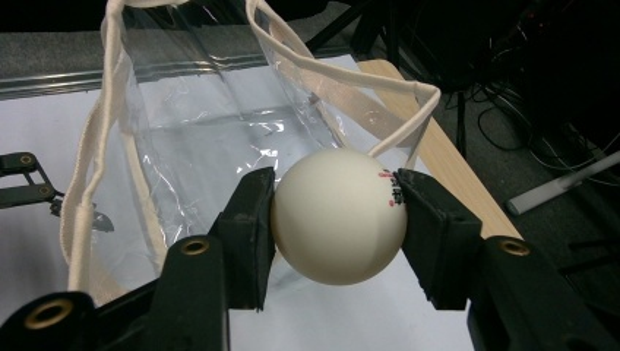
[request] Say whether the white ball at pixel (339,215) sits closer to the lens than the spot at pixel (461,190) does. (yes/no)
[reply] yes
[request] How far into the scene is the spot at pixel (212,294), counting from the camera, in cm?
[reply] around 5.5 centimeters
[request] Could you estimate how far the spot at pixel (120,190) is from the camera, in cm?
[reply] around 31.7 centimeters
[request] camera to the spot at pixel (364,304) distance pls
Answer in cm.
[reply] around 32.2 centimeters
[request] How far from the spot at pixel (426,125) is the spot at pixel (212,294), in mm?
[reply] around 198 millimeters
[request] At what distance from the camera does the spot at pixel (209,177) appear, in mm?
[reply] around 349 millimeters
